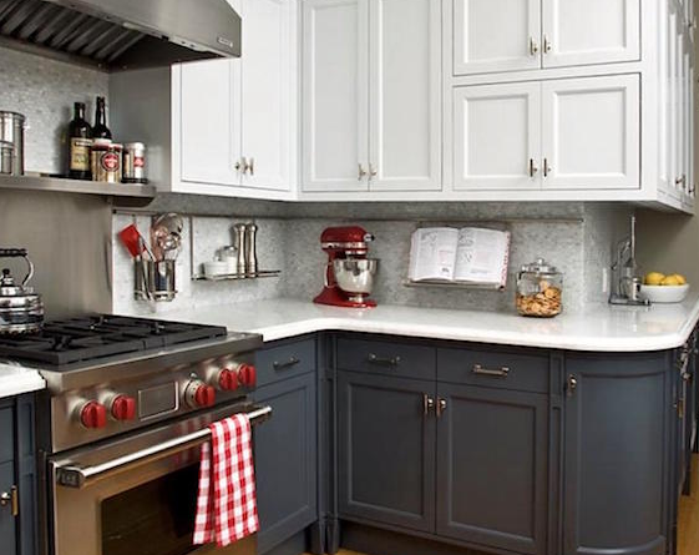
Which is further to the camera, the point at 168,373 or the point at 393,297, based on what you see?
the point at 393,297

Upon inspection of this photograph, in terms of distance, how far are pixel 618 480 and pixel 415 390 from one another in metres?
0.75

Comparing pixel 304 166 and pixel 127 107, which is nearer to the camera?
pixel 127 107

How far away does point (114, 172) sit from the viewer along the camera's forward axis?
2.54 meters

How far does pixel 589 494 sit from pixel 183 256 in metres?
1.82

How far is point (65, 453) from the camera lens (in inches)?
72.8

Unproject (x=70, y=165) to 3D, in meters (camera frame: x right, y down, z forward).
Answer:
(-0.94, -0.38, 2.56)

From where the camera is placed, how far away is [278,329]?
2581mm

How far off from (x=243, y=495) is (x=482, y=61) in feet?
5.83

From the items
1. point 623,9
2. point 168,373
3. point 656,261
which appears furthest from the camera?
point 656,261

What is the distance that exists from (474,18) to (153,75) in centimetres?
123

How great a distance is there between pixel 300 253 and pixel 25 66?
5.19 feet

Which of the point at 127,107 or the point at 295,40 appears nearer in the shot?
the point at 127,107

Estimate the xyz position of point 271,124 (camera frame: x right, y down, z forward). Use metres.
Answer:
(-0.33, -0.64, 3.09)

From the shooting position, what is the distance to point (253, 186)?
2996 millimetres

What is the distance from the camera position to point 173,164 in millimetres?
2628

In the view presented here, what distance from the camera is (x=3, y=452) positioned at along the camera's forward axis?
176 centimetres

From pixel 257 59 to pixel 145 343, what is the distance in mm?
1404

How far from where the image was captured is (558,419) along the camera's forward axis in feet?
7.99

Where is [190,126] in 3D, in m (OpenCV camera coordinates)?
(-0.57, -0.55, 2.68)

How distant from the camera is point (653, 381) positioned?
2.41m

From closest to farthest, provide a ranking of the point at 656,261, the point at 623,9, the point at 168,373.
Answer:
the point at 168,373 < the point at 623,9 < the point at 656,261

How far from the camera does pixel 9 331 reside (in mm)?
2161
